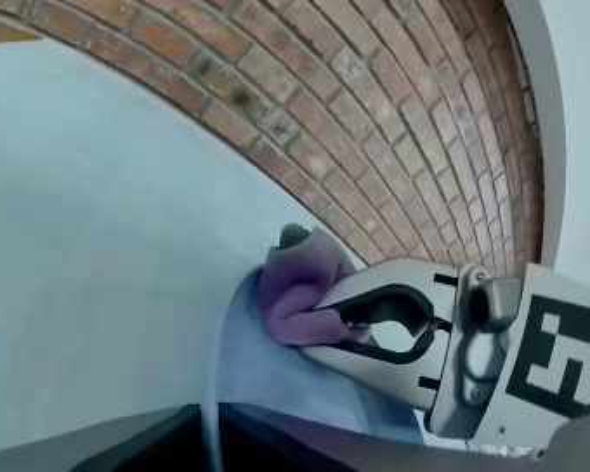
What's the distance from my viewpoint to pixel (212, 80)? Answer in centimetres. Round it. Reply in plain English. Its depth is about 42 centimetres.
How far from the cloth at (288, 294) is pixel (150, 106)? Answer in centimetres. Round it. Reply in plain English. They're about 34 centimetres apart.
How far from pixel (32, 221) is pixel (422, 323)? Answer in centimetres. Round it. Reply in plain English. I get 24 centimetres.
